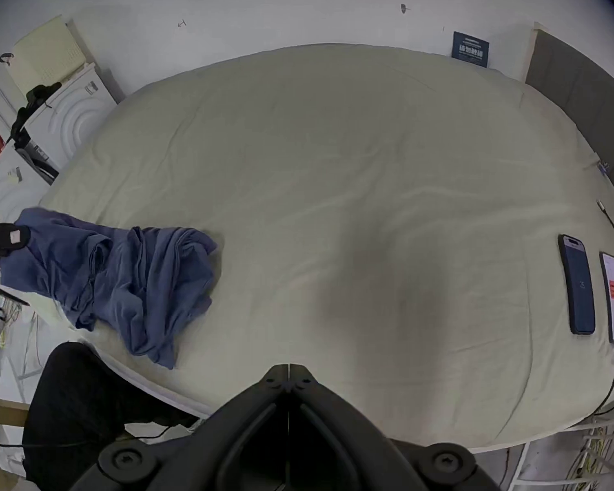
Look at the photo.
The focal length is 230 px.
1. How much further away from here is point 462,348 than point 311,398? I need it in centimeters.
Approx. 11.8 cm.
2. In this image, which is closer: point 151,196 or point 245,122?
Point 151,196.
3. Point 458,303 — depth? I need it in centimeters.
Approx. 20.5 cm.
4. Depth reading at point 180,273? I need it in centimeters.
Approx. 23.8 cm.
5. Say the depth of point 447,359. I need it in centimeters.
Approx. 18.1 cm.
